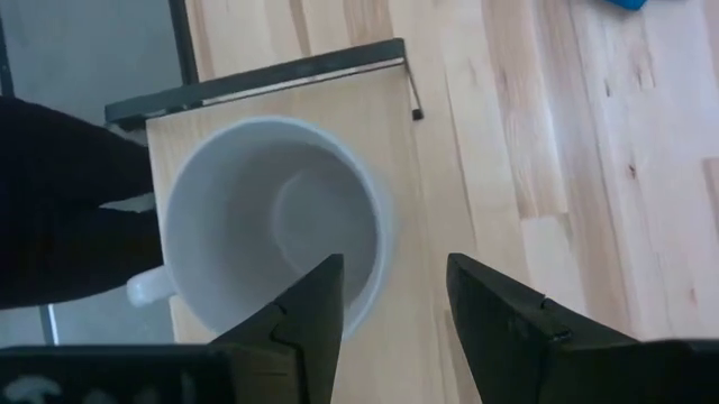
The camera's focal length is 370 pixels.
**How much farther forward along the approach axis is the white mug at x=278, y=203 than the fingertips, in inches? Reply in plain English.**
Depth-wise, along the approach, the white mug at x=278, y=203 lies in front of the fingers by 4.8 inches.

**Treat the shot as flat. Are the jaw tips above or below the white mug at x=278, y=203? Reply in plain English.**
In the shot, the jaw tips are below the white mug at x=278, y=203.

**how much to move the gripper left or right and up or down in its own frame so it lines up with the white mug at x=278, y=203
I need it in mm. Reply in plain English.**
To line the gripper up with the white mug at x=278, y=203 in its own frame, it should move 63 millimetres left and 26 millimetres down.

